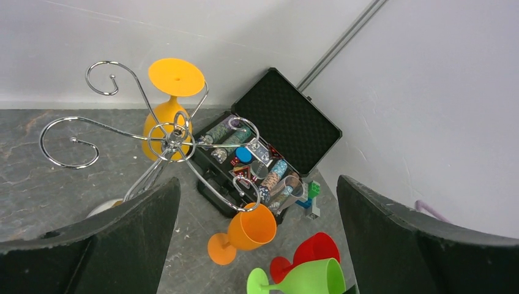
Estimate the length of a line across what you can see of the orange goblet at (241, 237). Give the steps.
Actual size: about 6.7 cm
Edge pixels: (232, 219), (249, 250)
Size in the image = sqrt((249 - 232)^2 + (250 - 219)^2) = 35 px
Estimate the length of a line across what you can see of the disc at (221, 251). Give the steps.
Actual size: about 7.3 cm
Edge pixels: (212, 236), (229, 263)
Size in the image = sqrt((229 - 212)^2 + (263 - 236)^2) = 32 px
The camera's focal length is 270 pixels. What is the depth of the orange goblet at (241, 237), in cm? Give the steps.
Distance from the camera = focal length * actual size / size in the image = 270 * 6.7 / 35 = 51.7 cm
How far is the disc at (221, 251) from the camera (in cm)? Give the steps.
Distance from the camera = focal length * actual size / size in the image = 270 * 7.3 / 32 = 61.6 cm
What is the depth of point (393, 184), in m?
0.87
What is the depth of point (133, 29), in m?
0.56
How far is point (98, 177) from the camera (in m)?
0.56
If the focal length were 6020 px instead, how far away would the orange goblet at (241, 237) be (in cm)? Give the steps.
Distance from the camera = focal length * actual size / size in the image = 6020 * 6.7 / 35 = 1152.4 cm
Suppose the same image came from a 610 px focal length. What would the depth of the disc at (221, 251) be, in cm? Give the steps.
Distance from the camera = focal length * actual size / size in the image = 610 * 7.3 / 32 = 139.2 cm
